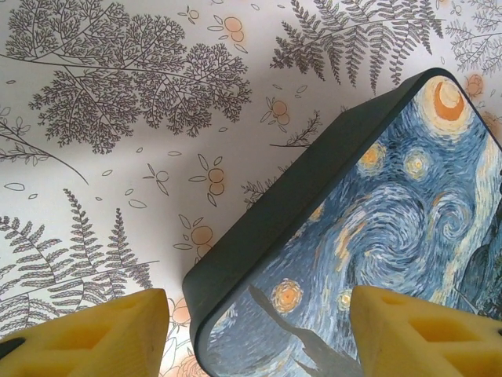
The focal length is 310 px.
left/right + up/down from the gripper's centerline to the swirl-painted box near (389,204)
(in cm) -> Right 5.8 cm; up 0.7 cm
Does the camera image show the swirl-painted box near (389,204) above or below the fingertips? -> Above
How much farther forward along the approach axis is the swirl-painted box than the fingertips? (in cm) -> Approx. 4.9 cm
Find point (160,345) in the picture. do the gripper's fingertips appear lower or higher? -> Higher
